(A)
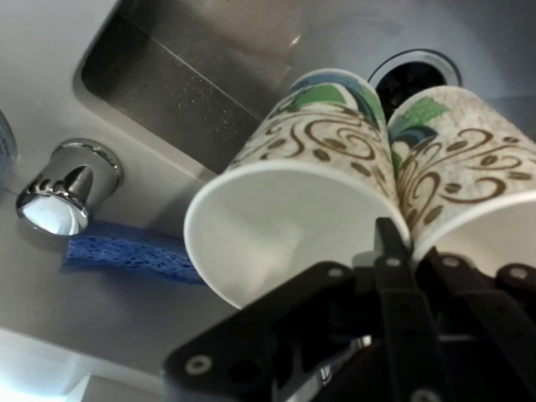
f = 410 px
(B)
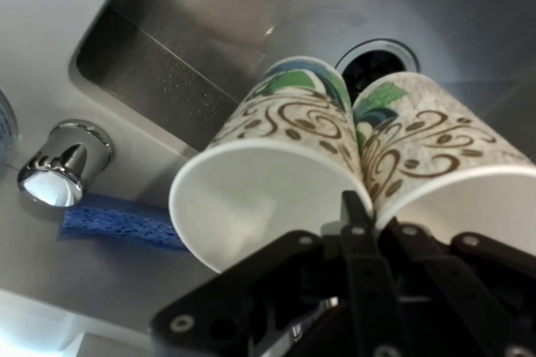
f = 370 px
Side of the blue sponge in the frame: left.
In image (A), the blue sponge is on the left.
